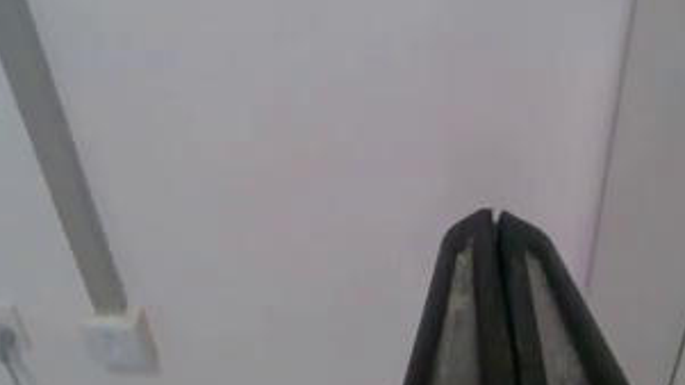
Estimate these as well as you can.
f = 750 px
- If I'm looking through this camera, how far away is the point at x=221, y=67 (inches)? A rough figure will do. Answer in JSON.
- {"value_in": 31}
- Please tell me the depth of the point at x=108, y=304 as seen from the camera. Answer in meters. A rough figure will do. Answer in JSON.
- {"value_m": 0.98}
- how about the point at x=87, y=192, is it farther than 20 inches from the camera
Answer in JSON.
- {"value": true}
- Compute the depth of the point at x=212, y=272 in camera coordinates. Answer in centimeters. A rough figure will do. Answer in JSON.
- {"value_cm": 95}
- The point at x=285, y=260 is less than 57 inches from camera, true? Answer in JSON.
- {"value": true}
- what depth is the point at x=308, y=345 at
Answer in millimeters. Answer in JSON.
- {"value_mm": 1002}
